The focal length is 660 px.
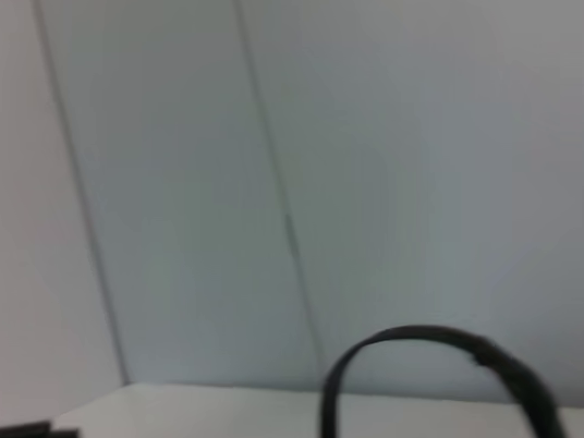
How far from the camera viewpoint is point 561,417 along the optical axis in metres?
0.512

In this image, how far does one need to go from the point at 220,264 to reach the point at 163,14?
0.298 metres

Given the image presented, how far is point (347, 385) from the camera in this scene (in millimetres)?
705

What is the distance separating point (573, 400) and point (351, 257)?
240 millimetres

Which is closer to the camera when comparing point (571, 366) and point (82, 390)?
point (571, 366)

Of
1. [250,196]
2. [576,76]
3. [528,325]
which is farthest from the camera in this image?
[250,196]

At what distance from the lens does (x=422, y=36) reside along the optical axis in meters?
0.569

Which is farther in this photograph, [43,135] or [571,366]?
[43,135]

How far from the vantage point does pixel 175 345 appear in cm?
88.7

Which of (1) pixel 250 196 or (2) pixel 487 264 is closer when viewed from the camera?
(2) pixel 487 264

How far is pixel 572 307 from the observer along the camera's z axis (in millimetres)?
530

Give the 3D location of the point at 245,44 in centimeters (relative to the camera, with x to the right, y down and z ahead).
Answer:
(-4.9, -18.5, 70.3)

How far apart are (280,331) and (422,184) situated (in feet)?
0.853

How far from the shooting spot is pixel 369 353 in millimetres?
677

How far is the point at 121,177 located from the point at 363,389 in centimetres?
42.9

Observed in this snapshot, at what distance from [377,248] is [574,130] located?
0.217 metres

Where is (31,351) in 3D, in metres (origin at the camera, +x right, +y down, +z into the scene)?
(-0.342, 0.174, 0.881)

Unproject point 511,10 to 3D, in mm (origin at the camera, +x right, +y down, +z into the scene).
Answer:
(171, -162, 515)

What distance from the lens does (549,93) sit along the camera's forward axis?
50.8 centimetres

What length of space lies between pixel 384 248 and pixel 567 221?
177 millimetres

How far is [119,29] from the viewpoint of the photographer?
829 mm

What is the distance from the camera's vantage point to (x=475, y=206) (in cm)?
56.8

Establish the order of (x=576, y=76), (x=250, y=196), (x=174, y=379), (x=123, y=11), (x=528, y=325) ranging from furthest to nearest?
(x=174, y=379)
(x=123, y=11)
(x=250, y=196)
(x=528, y=325)
(x=576, y=76)
